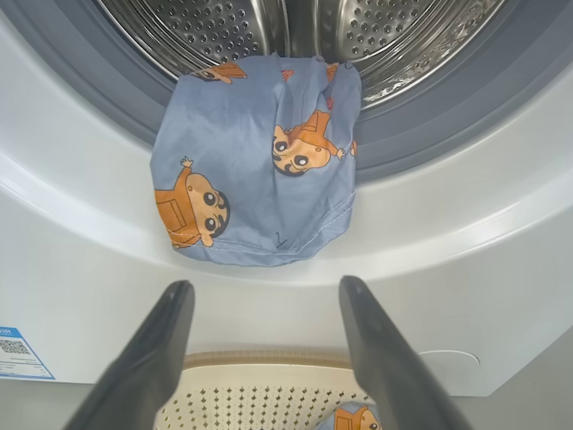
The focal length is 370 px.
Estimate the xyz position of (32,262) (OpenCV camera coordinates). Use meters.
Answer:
(-0.178, 0.033, 0.251)

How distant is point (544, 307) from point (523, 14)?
23.3cm

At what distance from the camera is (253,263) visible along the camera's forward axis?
0.721ft

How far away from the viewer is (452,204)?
245mm

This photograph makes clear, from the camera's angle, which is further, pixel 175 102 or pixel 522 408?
pixel 522 408

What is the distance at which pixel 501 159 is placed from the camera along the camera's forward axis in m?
0.224

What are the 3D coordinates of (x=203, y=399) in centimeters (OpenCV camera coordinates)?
(-7.7, 17.2, 33.6)

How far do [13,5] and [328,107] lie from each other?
0.163 meters

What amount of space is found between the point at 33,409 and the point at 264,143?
0.399 meters

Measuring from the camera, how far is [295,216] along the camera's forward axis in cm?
21.6

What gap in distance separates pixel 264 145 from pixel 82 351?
276 mm

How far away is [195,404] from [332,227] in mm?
231

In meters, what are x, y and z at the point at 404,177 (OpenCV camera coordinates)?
(0.074, -0.023, 0.235)

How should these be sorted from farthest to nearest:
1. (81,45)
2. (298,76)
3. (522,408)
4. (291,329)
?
(522,408) → (291,329) → (298,76) → (81,45)

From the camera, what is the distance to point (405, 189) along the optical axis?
240mm

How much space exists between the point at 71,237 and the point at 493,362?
0.400 meters

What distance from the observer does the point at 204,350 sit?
33.6 cm

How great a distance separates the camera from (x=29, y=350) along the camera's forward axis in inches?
13.21

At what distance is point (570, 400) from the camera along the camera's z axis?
1.493ft

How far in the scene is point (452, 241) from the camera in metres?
0.258

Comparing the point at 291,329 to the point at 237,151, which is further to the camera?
the point at 291,329

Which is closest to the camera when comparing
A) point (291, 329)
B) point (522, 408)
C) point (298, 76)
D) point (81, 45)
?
point (81, 45)

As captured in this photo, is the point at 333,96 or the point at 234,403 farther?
the point at 234,403
